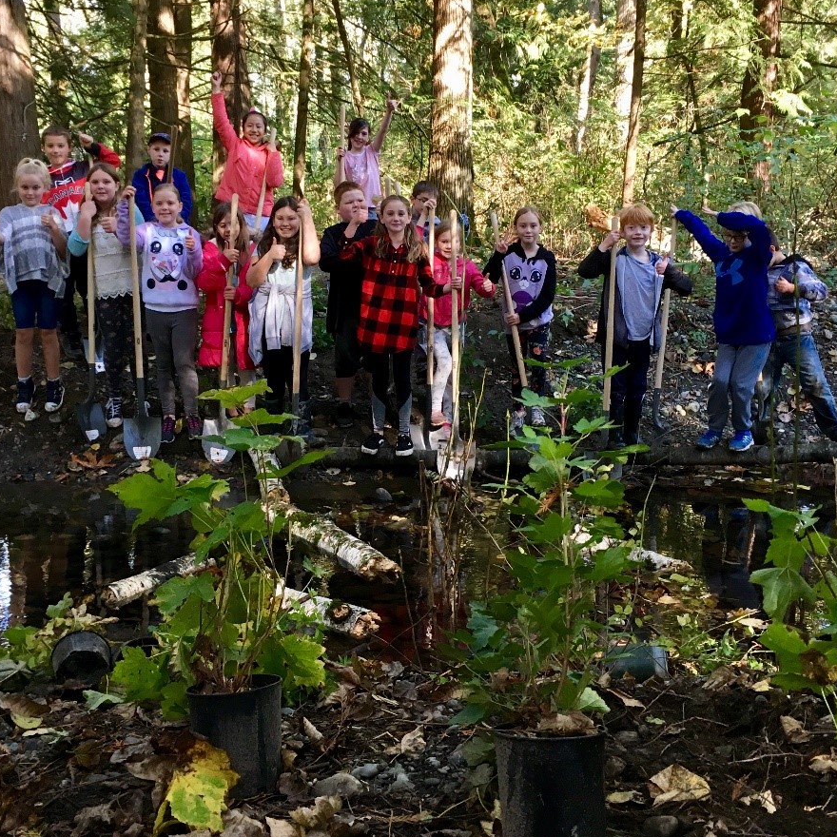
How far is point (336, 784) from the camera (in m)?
2.986
